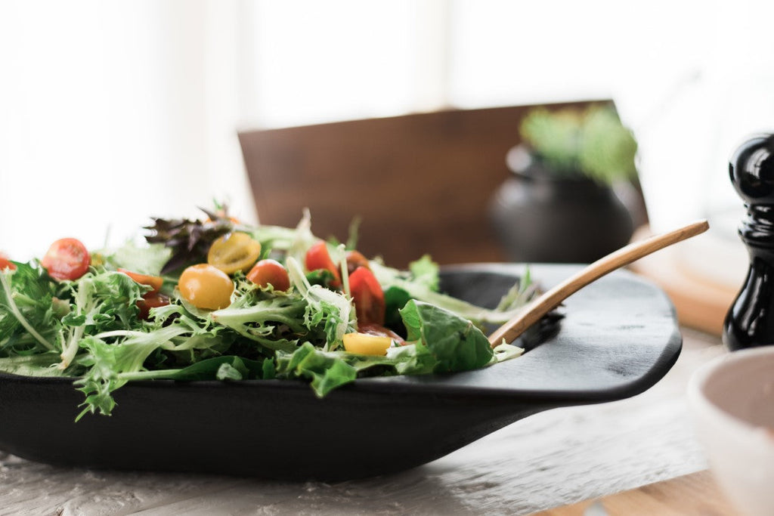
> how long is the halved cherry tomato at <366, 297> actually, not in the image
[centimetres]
Around 3.1cm
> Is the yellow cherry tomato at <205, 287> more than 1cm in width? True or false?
True
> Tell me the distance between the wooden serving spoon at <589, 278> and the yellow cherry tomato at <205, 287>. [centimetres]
Around 19.6cm
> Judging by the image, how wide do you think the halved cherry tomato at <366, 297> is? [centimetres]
Around 1.6cm
